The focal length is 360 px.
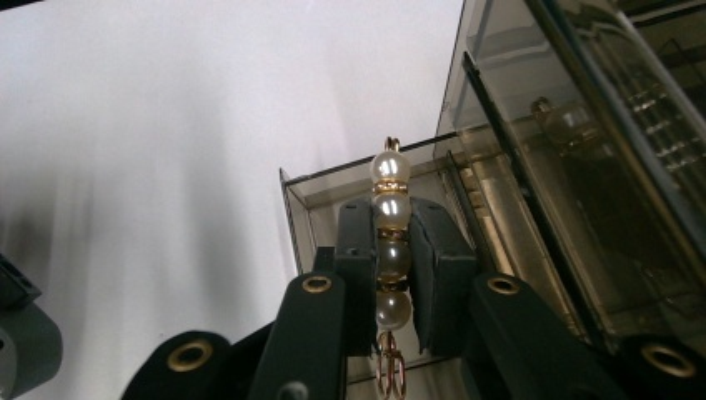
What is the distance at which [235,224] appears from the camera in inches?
6.64

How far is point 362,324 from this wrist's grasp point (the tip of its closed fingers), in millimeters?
42

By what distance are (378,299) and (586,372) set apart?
4.5 centimetres

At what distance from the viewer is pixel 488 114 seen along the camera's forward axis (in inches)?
4.04

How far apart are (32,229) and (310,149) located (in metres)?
0.144

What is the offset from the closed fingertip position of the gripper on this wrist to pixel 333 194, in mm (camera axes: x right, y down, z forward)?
(-17, -9, 52)

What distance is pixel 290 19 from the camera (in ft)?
0.696

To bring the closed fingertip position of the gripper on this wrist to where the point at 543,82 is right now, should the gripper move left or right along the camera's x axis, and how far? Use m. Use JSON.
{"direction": "right", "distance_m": 0.032}

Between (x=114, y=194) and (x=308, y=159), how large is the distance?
101 millimetres

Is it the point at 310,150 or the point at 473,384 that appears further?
the point at 310,150

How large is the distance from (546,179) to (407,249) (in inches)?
1.47

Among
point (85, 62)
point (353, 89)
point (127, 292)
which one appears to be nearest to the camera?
point (127, 292)

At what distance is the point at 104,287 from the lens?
16.4 centimetres

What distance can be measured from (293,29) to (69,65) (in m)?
0.138

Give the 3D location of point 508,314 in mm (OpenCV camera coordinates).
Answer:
(26, 19, 61)

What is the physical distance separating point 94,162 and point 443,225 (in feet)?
0.633

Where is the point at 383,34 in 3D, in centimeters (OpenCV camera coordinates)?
(1.7, -9.2, 20.0)

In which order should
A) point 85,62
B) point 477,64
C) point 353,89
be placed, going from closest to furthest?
1. point 477,64
2. point 353,89
3. point 85,62

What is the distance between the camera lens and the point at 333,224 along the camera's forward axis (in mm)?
162

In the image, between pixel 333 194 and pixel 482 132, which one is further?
pixel 333 194

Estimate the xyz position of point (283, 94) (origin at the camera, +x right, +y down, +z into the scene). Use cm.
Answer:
(-3.6, -5.6, 19.3)

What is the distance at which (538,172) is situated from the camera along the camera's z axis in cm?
8.9

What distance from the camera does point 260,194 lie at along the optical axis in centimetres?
17.3

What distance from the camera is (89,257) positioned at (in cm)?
17.1

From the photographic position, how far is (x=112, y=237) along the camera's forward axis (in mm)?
173

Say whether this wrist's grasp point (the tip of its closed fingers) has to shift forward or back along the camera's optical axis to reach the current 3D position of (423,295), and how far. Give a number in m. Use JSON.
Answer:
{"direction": "back", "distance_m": 0.035}

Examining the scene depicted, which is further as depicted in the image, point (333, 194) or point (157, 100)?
point (157, 100)
